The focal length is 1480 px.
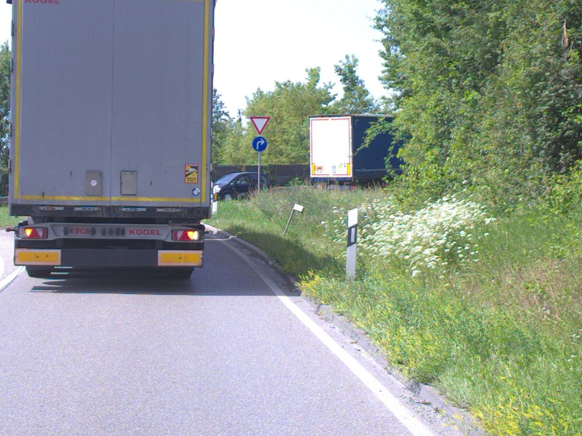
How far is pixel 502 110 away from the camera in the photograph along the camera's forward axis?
29115 mm

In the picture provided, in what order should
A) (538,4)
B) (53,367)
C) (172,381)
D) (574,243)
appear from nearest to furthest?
(172,381), (53,367), (574,243), (538,4)

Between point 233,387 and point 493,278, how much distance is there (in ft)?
32.4

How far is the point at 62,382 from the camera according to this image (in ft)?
35.9

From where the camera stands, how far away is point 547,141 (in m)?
23.0

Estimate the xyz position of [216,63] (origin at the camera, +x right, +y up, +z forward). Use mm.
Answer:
(-917, 1893, 18202)

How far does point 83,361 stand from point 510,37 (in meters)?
18.4

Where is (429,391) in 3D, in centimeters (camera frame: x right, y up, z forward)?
(96, -120, 1034)

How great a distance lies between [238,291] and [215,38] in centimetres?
358

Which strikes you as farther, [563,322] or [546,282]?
[546,282]

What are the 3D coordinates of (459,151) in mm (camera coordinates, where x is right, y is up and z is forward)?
(3813, 1497, 33594)

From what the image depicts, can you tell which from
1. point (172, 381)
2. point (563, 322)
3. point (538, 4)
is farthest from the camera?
point (538, 4)

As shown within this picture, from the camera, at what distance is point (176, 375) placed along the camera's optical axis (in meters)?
11.4

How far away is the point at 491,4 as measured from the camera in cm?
2895

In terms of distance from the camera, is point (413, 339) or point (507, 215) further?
point (507, 215)

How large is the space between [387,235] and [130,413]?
16.8 metres

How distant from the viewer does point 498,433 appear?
745 centimetres

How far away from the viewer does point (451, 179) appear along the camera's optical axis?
32931mm

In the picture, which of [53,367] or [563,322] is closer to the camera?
[53,367]

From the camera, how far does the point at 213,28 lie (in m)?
18.0

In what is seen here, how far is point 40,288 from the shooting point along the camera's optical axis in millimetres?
19539

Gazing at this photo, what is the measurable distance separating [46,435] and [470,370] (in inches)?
125

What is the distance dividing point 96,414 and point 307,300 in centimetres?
917
